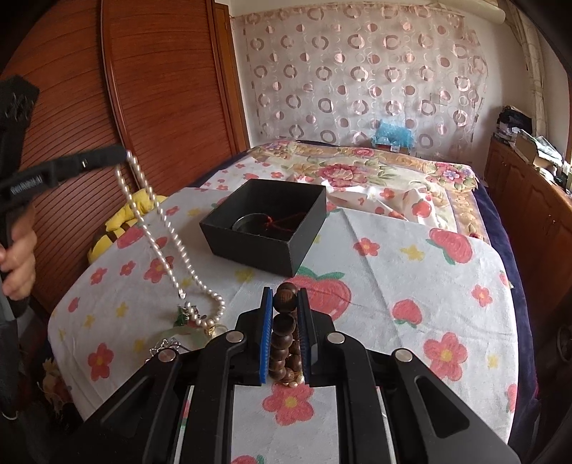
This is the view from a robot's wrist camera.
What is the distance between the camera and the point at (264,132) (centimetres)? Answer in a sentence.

The camera is 216.1 centimetres from the point at (264,132).

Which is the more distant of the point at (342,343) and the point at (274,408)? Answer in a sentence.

The point at (274,408) is further.

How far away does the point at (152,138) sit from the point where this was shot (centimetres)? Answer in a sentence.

It's 78.6 centimetres away.

